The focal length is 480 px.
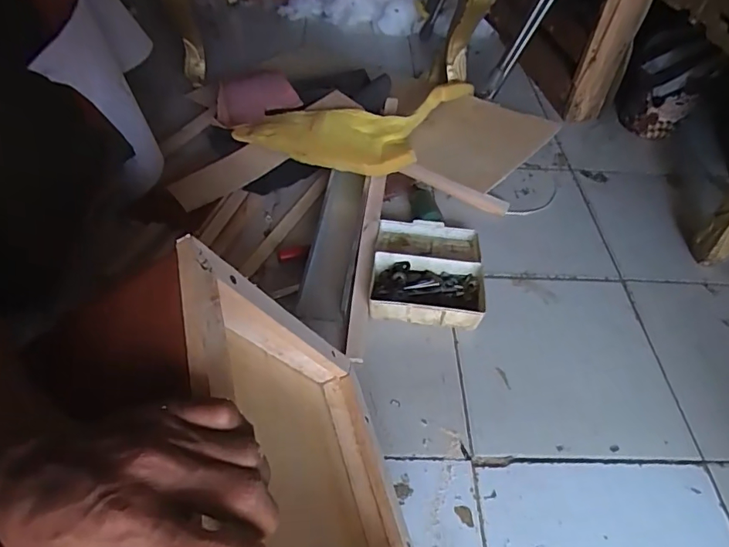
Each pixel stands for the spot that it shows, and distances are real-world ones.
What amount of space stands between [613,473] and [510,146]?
65.1cm

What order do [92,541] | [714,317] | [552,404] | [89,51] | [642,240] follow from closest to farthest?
1. [92,541]
2. [89,51]
3. [552,404]
4. [714,317]
5. [642,240]

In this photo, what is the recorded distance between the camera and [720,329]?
0.76 meters

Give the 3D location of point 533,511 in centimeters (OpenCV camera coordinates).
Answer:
(19.7, 27.8, 56.3)

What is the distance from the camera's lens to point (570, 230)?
0.88 meters

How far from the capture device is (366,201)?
833 millimetres

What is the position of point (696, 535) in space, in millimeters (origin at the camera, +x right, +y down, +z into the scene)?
(381, 301, 555)

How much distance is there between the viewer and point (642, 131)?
1113 millimetres

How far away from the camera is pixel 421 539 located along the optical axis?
540mm

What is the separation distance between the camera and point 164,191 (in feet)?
2.66

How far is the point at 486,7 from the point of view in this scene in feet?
3.42

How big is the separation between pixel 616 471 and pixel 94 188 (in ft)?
2.81

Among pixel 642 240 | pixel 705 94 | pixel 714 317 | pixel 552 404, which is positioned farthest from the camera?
pixel 705 94

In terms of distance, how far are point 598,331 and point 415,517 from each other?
40.2cm

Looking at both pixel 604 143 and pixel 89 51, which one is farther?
pixel 604 143

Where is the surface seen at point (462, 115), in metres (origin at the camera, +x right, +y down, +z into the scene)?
(0.206, -0.333, 1.017)

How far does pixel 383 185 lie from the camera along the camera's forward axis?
849 millimetres

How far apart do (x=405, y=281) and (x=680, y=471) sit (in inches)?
16.89

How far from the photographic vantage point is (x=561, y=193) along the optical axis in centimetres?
95.9

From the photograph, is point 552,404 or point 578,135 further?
point 578,135

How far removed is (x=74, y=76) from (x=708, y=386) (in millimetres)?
912

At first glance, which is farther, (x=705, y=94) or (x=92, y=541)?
(x=705, y=94)

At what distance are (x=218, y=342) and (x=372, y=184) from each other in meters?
0.57
